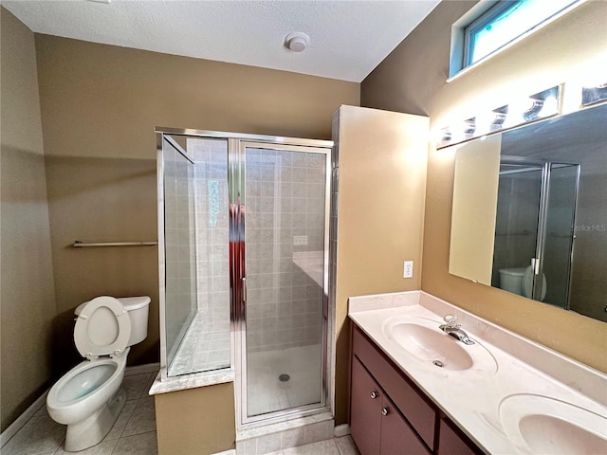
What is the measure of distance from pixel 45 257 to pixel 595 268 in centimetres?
326

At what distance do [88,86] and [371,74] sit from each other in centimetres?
239

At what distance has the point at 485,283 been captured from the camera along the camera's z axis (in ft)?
4.05

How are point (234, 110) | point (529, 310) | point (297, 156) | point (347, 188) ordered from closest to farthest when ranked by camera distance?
point (529, 310)
point (347, 188)
point (297, 156)
point (234, 110)

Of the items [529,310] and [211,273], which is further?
[211,273]

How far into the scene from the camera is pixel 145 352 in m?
2.19

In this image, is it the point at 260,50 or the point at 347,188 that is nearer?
the point at 347,188

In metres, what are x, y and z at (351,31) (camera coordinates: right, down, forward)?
(0.34, -1.40, 1.71)

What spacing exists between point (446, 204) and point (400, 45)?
1276 mm

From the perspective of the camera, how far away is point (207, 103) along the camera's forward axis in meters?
2.11

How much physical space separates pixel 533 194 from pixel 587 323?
20.6 inches

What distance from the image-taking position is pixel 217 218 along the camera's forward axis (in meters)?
2.13

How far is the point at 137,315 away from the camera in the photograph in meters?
1.94

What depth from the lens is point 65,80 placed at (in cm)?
187

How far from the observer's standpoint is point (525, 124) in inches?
41.3

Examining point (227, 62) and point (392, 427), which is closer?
point (392, 427)

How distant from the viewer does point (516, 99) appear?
3.57 feet

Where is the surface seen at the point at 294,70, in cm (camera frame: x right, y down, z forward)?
(-8, -147, 222)

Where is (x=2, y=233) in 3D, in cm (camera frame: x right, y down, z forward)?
(-200, 4, 158)

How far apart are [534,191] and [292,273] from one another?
163cm

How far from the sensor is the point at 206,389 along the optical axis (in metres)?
1.45

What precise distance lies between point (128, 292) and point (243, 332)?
1.21 meters

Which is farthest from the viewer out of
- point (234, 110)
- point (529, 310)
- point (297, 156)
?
point (234, 110)
